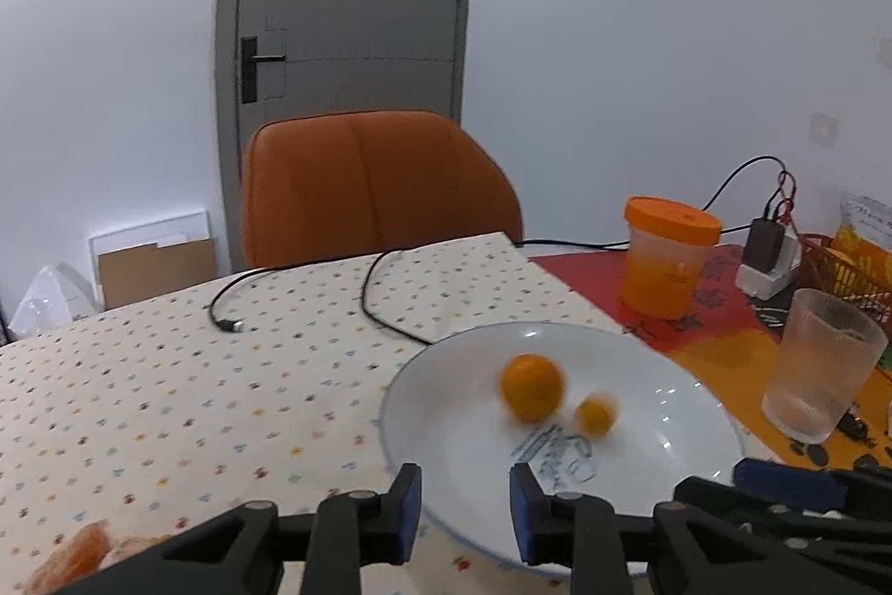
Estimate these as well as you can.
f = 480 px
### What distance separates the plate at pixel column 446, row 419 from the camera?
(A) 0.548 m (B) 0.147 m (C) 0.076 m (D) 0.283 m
D

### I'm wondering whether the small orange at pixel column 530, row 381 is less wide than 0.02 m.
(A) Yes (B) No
B

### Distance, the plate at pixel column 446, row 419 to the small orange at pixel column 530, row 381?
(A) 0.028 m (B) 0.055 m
B

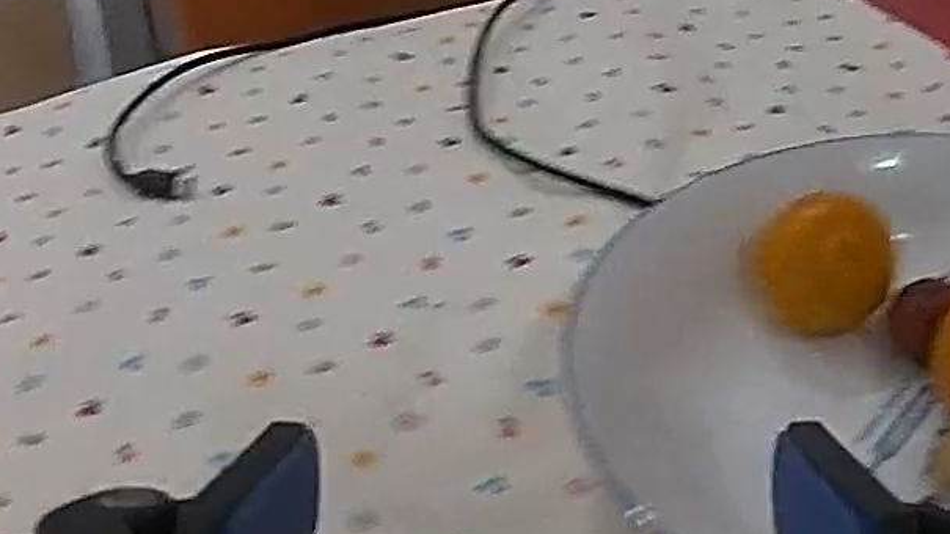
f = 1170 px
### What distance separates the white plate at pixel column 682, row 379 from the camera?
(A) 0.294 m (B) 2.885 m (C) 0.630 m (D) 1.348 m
A

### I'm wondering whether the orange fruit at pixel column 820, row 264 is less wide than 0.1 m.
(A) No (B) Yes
B

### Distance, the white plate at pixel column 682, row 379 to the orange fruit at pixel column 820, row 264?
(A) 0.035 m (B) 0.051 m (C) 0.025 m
B

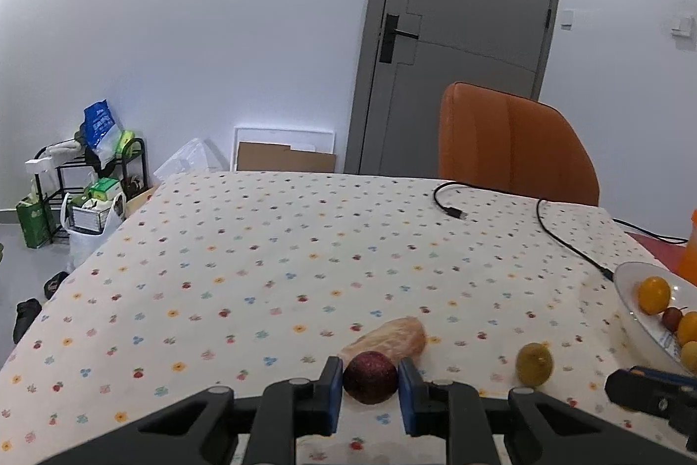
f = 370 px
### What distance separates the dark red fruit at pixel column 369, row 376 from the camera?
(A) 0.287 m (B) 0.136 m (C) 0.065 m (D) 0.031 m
B

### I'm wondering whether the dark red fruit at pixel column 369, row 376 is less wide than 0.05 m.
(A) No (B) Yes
B

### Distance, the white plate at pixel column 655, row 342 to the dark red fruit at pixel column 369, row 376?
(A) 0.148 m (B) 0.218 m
B

